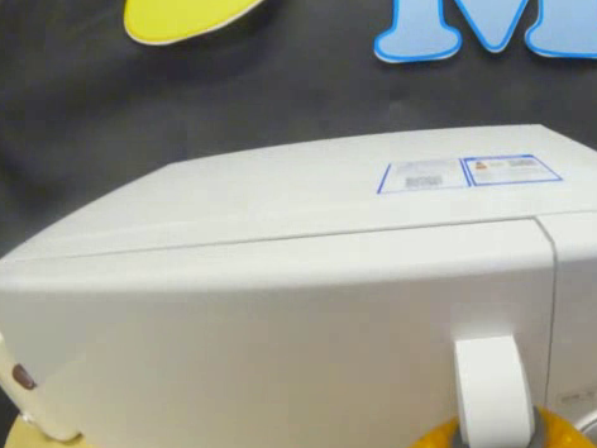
Is the distance from the camera to the vertical door handle at (491, 381) greater than the distance to the spot at pixel (380, 8)? Return a boolean.
False
Give me the range from the camera to the spot at pixel (387, 112). Give it in cm. Reply in plain English.
The range from the camera to the spot at pixel (387, 112) is 53.7cm.
Which object lies further away from the lens, the spot at pixel (455, 444) or the spot at pixel (199, 287)? Reply in plain English.
Of the spot at pixel (455, 444) and the spot at pixel (199, 287), the more distant from the viewpoint is the spot at pixel (199, 287).
